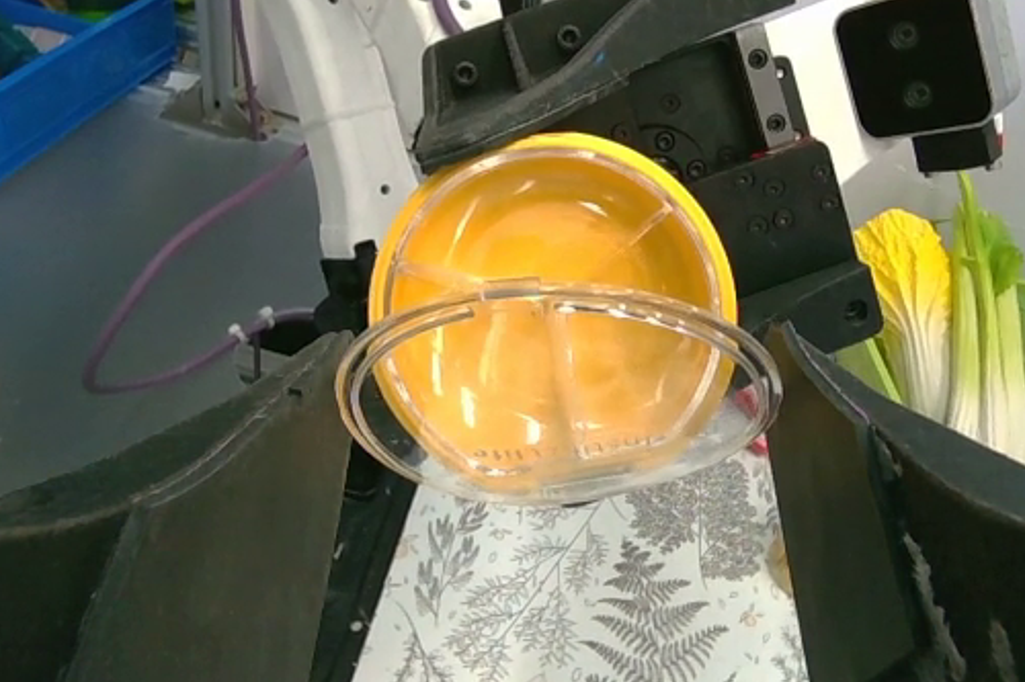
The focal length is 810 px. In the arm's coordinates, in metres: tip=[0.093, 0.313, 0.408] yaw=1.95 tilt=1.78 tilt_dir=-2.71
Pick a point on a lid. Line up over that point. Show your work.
Lid: at (556, 435)
Where the gripper would land: (533, 449)
Gap right in the picture ≈ 0.005 m
Gap up in the picture ≈ 0.004 m
Picture right, in the arm's axes = (cos(yaw), sin(yaw)) = (cos(1.95), sin(1.95)) = (-0.370, 0.929)
Picture up, in the arm's axes = (-sin(yaw), cos(yaw)) = (-0.929, -0.370)
Move = gap right * picture right + gap up * picture up = 0.005 * (-0.370, 0.929) + 0.004 * (-0.929, -0.370) = (-0.006, 0.003) m
Target = tip + move = (0.093, 0.313) + (-0.006, 0.003) = (0.087, 0.316) m
Length of the move = sqrt((-0.006)^2 + 0.003^2) = 0.007 m
Lined up before moving (within 0.02 m)? 0.007 < 0.02, so yes
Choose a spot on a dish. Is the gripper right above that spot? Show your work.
Dish: at (552, 230)
Where the gripper would land: (533, 449)
Gap right in the picture ≈ -0.004 m
Gap up in the picture ≈ 0.031 m
Picture right, in the arm's axes = (cos(yaw), sin(yaw)) = (cos(1.95), sin(1.95)) = (-0.370, 0.929)
Picture up, in the arm's axes = (-sin(yaw), cos(yaw)) = (-0.929, -0.370)
Move = gap right * picture right + gap up * picture up = -0.004 * (-0.370, 0.929) + 0.031 * (-0.929, -0.370) = (-0.027, -0.015) m
Target = tip + move = (0.093, 0.313) + (-0.027, -0.015) = (0.066, 0.298) m
Length of the move = sqrt((-0.027)^2 + (-0.015)^2) = 0.031 m
Lined up (within 0.02 m)? 0.031 >= 0.02, so no
